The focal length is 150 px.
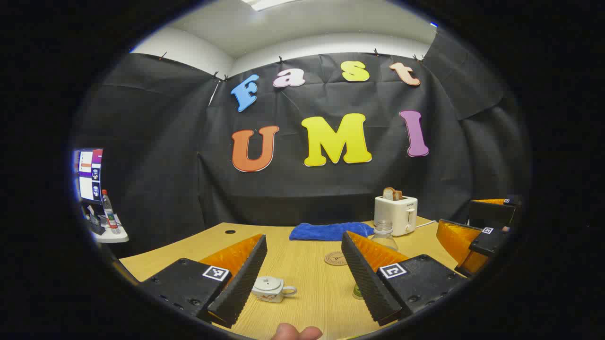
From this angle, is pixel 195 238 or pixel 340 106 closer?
pixel 195 238

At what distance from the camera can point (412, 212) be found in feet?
1.404

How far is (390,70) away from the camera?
664 millimetres

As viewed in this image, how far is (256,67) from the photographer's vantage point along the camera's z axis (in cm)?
97.0

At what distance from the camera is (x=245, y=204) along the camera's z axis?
824 millimetres

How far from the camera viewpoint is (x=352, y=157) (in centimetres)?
72.5

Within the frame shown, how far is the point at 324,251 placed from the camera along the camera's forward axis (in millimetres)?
458

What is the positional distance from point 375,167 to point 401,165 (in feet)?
0.470

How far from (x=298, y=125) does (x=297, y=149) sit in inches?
6.44

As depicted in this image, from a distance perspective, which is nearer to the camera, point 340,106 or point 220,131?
point 340,106

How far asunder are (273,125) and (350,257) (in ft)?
2.911

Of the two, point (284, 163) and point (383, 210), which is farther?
point (284, 163)

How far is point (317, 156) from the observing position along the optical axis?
771mm

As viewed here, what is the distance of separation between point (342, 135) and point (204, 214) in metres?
1.053

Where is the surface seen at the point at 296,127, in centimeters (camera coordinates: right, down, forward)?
(-3.8, -28.9, 82.1)

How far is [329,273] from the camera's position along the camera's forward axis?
315 millimetres

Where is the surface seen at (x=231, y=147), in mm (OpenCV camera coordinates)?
(-465, -190, 899)

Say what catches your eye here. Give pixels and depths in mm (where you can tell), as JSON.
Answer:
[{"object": "blue cloth", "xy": [331, 231], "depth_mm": 601}, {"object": "small white teapot", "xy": [269, 288]}, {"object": "round coaster", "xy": [335, 258], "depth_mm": 393}, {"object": "white toaster", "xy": [397, 215], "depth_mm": 450}]
